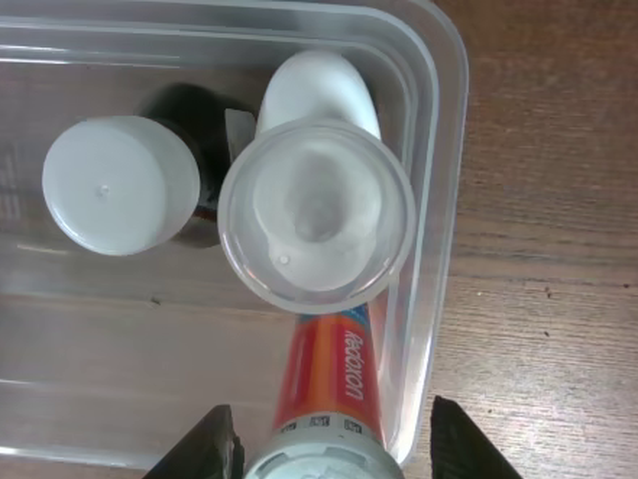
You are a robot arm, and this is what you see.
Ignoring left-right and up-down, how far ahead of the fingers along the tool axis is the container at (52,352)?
That'd be 5.2 inches.
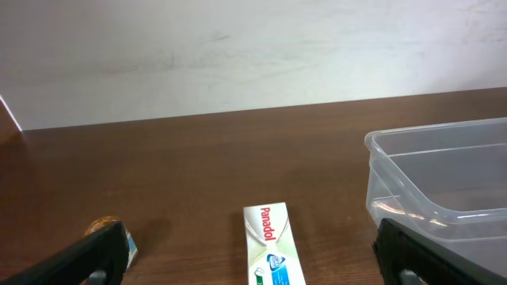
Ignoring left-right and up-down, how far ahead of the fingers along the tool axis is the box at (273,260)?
That'd be 3.8 inches.
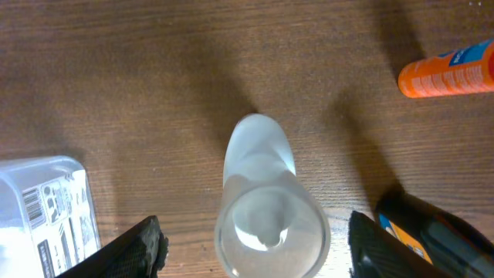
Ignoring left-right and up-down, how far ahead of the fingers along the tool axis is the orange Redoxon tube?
That'd be 2.9 inches.
